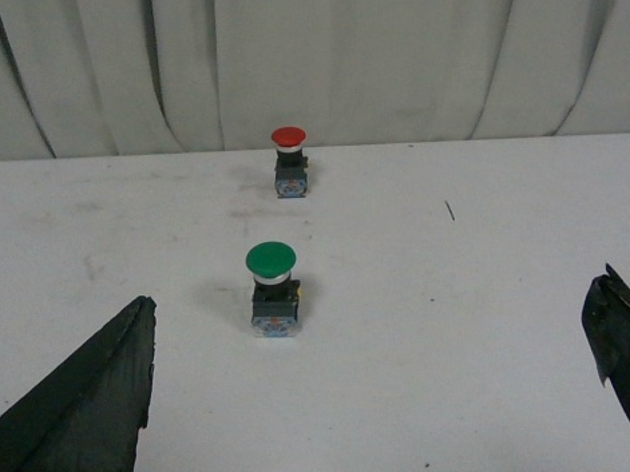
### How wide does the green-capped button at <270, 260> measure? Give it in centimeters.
3.6

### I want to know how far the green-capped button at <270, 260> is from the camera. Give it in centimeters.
40.0

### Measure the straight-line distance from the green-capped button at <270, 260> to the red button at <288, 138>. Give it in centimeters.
21.0

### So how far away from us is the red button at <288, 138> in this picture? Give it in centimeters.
58.2

